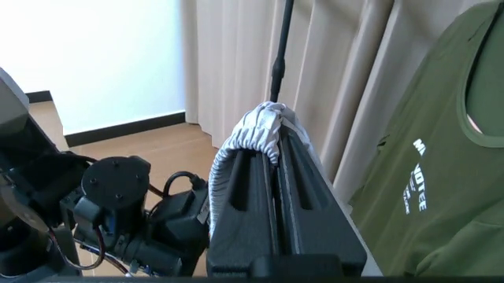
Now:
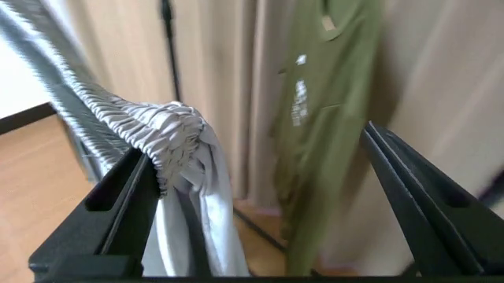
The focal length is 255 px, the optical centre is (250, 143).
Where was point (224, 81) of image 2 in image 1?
[317, 140]
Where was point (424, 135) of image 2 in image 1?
out of view
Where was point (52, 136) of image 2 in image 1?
[142, 147]
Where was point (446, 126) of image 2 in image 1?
out of view
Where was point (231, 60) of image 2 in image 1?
[330, 123]
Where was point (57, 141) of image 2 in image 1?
[145, 153]
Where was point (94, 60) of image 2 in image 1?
[197, 93]
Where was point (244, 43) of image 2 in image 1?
[348, 110]
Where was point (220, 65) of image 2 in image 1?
[317, 125]
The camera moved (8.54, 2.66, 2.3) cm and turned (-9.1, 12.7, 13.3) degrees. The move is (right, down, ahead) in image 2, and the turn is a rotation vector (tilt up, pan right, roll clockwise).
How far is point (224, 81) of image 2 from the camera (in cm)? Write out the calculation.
In image 1: (317, 140)
Lens distortion: small
Corrected for the turn = (317, 140) rotated by (9.1, -12.7, -13.3) degrees = (253, 91)
Parallax in x = 253 − 224 = 29 px
Pixels from centre = 253 − 250 = 3 px
Depth = (focal length × move right − pixels from centre × move ahead) / parallax = (255 × 8.54 − 3 × 2.3) / 29 = (2177.7 − 6.9) / 29 = 2170.8 / 29 = 74.9 cm
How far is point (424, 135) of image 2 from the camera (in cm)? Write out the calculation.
In image 1: out of view, so can't triangulate
Depth ≈ 51.2 cm
